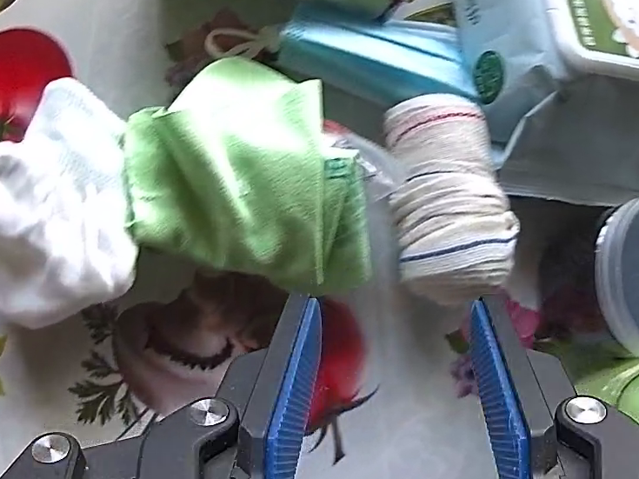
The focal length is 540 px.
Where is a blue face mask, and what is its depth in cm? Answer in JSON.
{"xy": [377, 56], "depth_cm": 21.2}
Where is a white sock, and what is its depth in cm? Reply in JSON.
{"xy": [56, 200], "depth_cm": 15.3}
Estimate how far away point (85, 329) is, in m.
0.181
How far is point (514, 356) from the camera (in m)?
0.095
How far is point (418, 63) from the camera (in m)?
0.217
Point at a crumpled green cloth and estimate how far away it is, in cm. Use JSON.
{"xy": [247, 182], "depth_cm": 18.3}
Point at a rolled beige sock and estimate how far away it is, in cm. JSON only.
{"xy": [451, 200], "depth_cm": 19.4}
